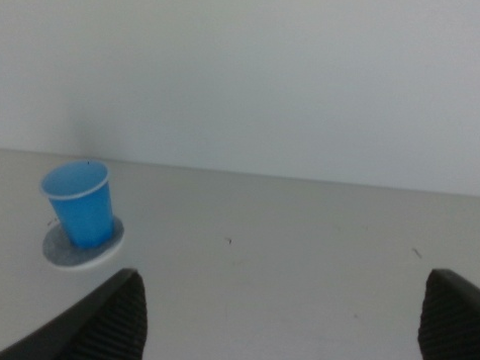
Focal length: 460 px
1. I'd like the distance from the camera to the cup @ 75,188. Use a full sentence.
The distance from the camera to the cup @ 75,188 comes out to 0.48 metres.
2. With respect to the gripper, is the cup @ 75,188 located on the left or on the right? Use a full sentence.
Relative to my fingers, the cup @ 75,188 is on my left.
